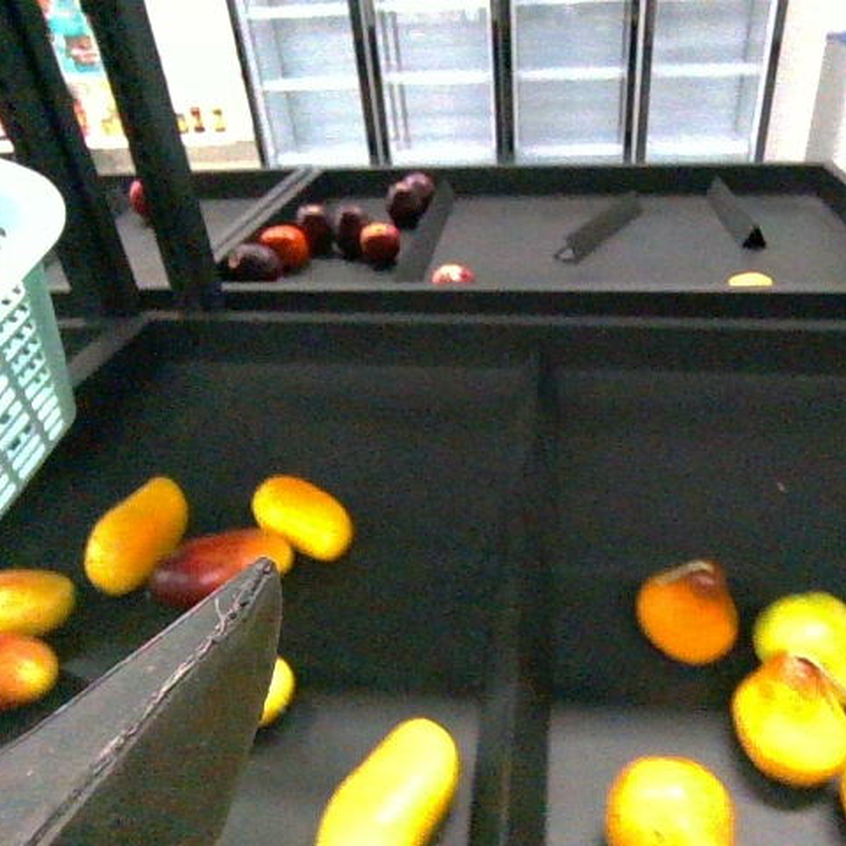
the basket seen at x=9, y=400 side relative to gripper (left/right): Left
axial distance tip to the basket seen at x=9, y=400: 10.8 in
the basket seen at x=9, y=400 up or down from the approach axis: Down
